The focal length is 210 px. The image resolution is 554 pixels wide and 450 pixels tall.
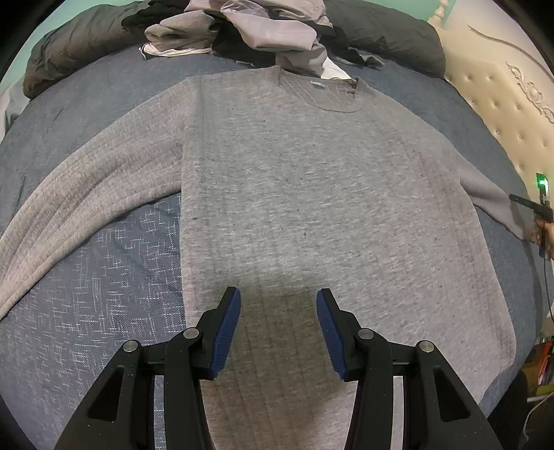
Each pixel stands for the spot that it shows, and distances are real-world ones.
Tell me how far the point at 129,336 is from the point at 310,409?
15.2 centimetres

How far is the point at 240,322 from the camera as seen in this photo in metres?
0.144

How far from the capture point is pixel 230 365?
13.0 cm

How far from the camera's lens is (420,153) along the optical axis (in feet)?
0.793

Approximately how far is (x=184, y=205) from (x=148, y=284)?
72 mm

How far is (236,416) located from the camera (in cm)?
11.4

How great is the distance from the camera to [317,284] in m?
0.160

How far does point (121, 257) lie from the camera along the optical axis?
0.148 metres

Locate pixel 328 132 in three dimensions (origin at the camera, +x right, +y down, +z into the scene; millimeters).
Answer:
(61, -127, 236)

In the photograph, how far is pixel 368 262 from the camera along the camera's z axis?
0.172m

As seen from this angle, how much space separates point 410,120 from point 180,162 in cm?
37.6

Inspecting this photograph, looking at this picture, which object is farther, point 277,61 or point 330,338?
point 277,61

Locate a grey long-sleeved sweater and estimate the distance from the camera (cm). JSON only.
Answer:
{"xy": [294, 190], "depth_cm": 19.0}

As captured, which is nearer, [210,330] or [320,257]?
[210,330]

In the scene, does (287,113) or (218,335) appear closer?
(218,335)

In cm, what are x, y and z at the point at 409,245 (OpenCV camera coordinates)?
(13.0, 0.9, 18.4)

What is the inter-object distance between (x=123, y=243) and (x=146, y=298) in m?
0.055

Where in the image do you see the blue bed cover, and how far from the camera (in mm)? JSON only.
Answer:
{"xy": [103, 277], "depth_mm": 137}

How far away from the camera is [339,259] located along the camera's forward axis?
170 millimetres
